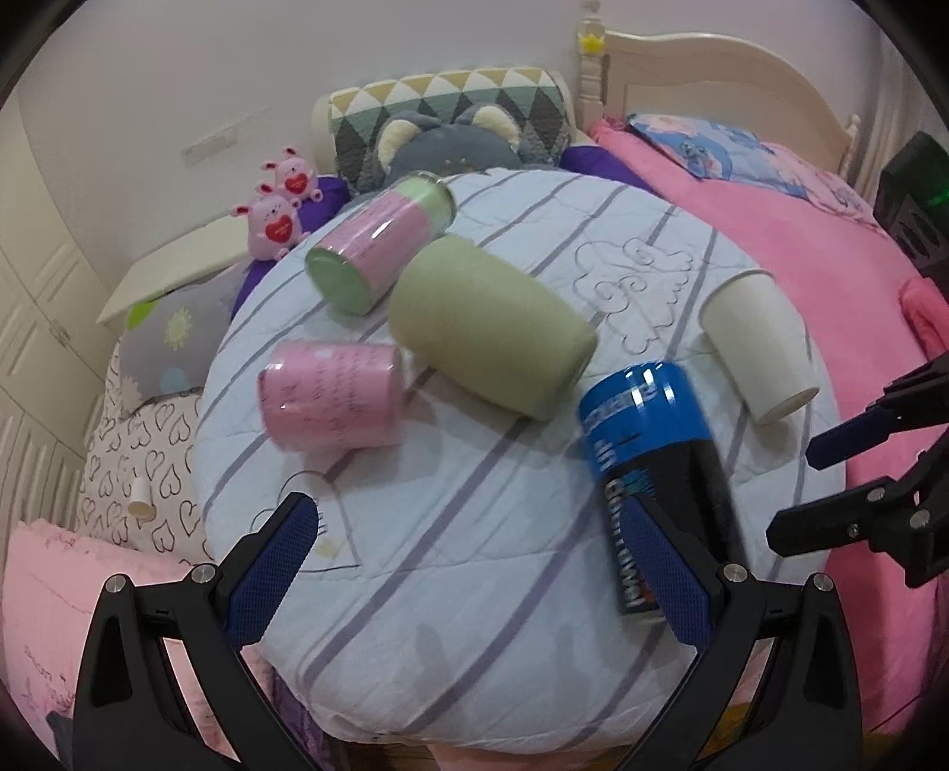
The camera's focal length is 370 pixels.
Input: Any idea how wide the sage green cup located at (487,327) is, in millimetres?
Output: 74 millimetres
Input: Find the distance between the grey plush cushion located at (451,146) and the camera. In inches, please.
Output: 29.4 inches
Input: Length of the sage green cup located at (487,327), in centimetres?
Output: 11.0 centimetres
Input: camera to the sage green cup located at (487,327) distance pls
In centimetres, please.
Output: 18.1 centimetres
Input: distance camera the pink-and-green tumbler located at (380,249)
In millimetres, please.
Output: 249 millimetres
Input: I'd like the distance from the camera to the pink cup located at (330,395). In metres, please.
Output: 0.171 metres
